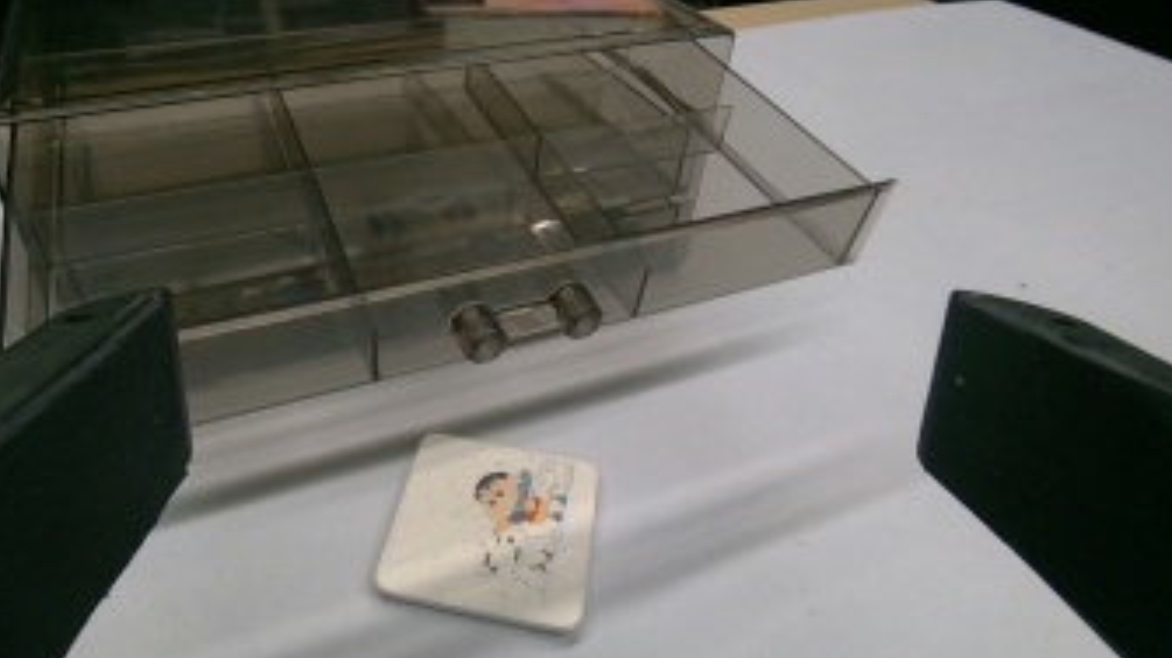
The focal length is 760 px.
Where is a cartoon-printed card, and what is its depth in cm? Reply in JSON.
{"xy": [484, 558], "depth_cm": 21.6}
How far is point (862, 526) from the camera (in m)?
0.234
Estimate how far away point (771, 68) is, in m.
0.505
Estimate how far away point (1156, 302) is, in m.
0.330
